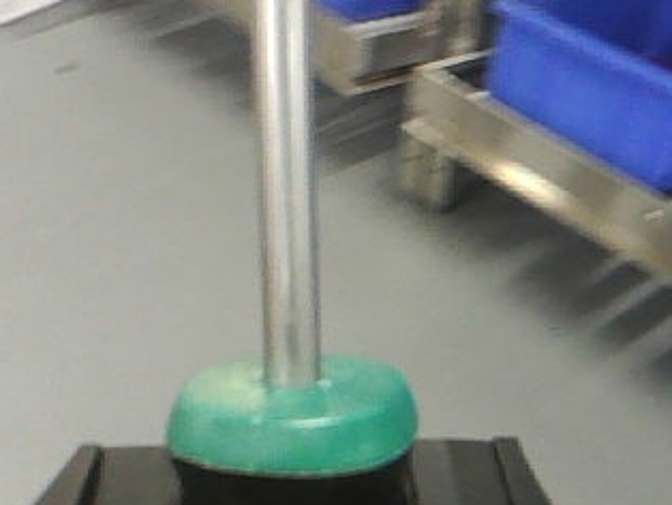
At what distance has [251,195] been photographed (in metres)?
1.832

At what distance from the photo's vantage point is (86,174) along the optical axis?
191.8 centimetres

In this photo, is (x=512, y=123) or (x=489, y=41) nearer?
(x=512, y=123)

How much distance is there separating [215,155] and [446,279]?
0.523 metres

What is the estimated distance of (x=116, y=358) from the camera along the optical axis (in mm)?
1571

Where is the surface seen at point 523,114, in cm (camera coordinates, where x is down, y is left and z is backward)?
(-19.9, -26.8, -152.6)

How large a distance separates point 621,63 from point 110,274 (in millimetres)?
857

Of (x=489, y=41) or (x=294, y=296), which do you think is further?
(x=489, y=41)

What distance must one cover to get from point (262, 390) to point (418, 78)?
1531 mm

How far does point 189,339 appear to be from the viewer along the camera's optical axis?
1616mm

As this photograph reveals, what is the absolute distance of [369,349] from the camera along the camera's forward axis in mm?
1626

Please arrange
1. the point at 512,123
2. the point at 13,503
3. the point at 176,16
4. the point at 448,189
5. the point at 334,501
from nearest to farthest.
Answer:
the point at 334,501
the point at 13,503
the point at 512,123
the point at 448,189
the point at 176,16

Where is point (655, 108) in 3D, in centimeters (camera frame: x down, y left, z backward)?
(-18.4, -40.5, -136.0)

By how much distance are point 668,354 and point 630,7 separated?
1.812ft

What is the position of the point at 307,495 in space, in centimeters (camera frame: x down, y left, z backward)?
(2.3, 0.3, -10.2)

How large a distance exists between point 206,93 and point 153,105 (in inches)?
4.69

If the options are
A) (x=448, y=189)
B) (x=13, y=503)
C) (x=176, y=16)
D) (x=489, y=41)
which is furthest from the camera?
(x=176, y=16)

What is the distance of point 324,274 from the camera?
1743 millimetres

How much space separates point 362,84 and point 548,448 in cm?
63.8

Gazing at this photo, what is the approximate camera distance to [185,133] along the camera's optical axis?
2048mm

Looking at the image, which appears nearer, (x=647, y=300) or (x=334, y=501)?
(x=334, y=501)

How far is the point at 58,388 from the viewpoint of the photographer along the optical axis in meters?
1.516

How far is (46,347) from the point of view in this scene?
62.04 inches
